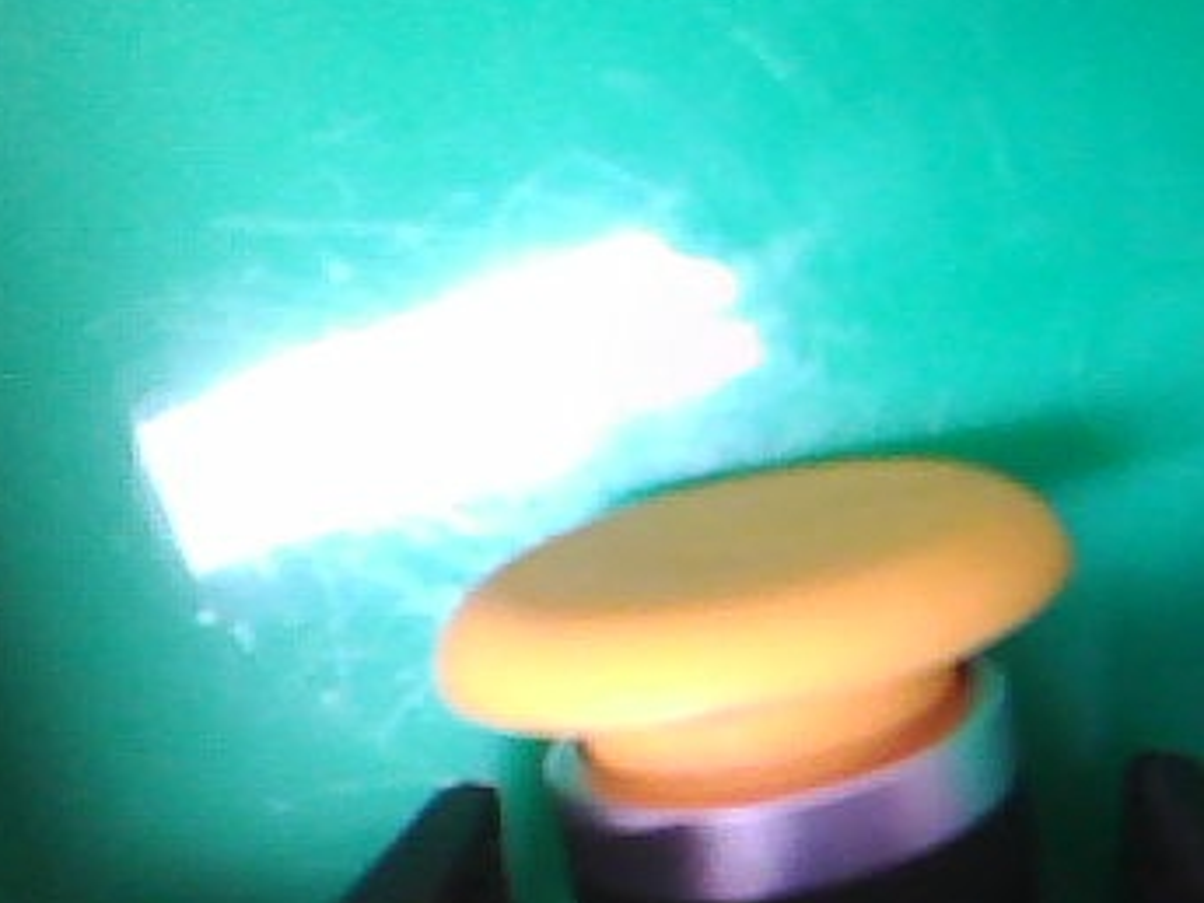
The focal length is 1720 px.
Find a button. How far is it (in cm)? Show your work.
Location: (764, 603)
Edge pixels: (445, 695), (1061, 579)
Apparent span = √((1061 - 445)² + (695 - 579)²) = 627 px
True span ≈ 3.8 cm
Depth = focal length · true span / apparent span = 1720 · 3.8 / 627 = 10.4 cm
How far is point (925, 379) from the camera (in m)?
0.123
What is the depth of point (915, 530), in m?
0.105
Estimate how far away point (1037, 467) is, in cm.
12.3
